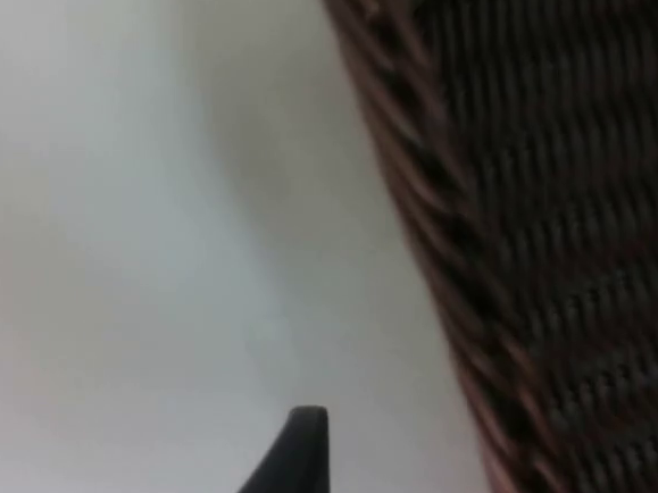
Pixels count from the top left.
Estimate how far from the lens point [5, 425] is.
181mm
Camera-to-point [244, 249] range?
195mm
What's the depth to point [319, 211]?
200mm
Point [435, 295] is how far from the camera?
203mm
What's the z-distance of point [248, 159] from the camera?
197mm
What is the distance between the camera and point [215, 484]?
191mm
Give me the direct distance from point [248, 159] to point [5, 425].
94mm
